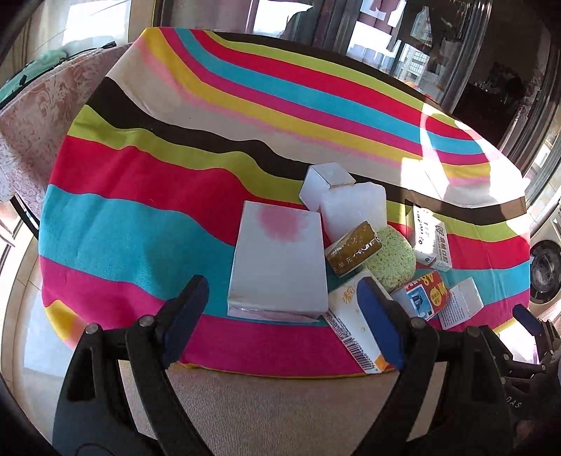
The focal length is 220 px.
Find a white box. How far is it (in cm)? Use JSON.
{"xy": [277, 281], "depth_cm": 13.6}
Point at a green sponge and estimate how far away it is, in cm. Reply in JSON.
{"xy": [392, 265], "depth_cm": 18.8}
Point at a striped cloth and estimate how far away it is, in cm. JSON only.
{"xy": [201, 122], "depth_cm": 25.6}
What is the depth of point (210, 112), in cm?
27.6
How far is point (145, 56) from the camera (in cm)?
18.8
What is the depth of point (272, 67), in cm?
37.6
